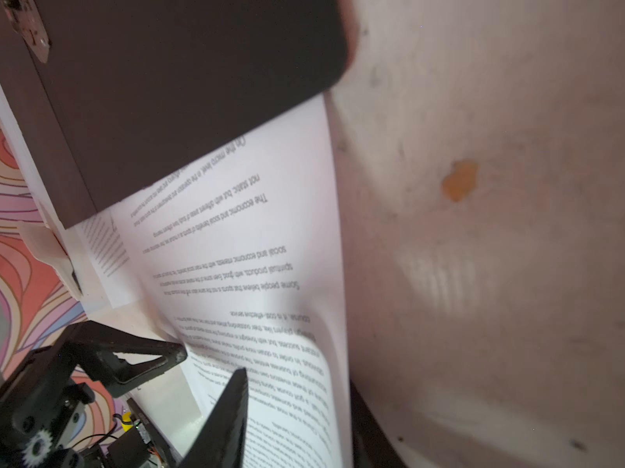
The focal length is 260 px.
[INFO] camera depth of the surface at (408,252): 6.5 cm
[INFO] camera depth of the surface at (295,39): 5.9 cm
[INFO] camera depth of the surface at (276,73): 6.4 cm
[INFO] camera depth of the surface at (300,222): 7.9 cm
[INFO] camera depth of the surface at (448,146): 5.3 cm
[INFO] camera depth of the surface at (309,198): 7.4 cm
